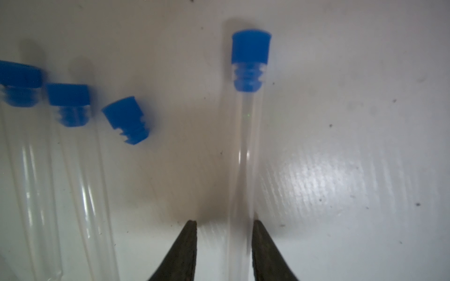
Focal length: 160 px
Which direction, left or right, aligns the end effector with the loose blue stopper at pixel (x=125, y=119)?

left

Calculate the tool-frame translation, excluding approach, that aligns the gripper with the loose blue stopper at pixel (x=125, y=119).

0.049 m to the left / 0.062 m up

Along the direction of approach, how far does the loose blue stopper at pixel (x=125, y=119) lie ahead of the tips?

0.011 m

